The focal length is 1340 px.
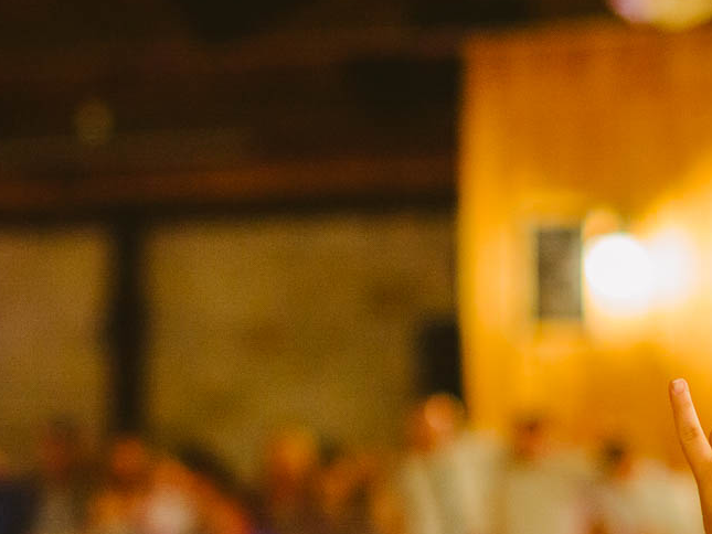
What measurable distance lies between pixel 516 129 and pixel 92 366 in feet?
18.5

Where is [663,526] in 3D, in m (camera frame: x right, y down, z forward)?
(1.48, 1.25, 6.49)

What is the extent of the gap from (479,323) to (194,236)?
4594mm

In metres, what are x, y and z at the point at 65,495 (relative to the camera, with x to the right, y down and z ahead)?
(-1.59, 1.25, 7.21)

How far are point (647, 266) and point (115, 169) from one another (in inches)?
211

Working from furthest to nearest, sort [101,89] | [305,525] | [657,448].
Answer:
[101,89], [657,448], [305,525]

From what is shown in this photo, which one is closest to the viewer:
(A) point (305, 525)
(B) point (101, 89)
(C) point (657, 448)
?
(A) point (305, 525)

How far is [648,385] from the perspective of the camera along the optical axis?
801 centimetres

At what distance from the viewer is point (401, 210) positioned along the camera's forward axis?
38.6ft

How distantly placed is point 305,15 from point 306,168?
4343 millimetres

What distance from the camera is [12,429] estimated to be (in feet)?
40.8

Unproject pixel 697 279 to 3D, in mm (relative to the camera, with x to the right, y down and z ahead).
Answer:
(2019, 77, 8027)

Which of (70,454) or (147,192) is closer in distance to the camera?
(70,454)

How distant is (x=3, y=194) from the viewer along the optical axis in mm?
12278

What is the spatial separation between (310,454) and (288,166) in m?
4.82

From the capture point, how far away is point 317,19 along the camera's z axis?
731cm

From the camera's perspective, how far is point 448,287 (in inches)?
462

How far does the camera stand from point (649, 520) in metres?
6.49

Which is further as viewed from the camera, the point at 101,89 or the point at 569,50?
the point at 101,89

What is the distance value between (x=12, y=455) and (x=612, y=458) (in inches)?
290

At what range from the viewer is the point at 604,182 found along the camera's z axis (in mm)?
8185

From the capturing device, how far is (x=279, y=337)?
12.1 m

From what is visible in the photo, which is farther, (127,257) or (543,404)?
(127,257)
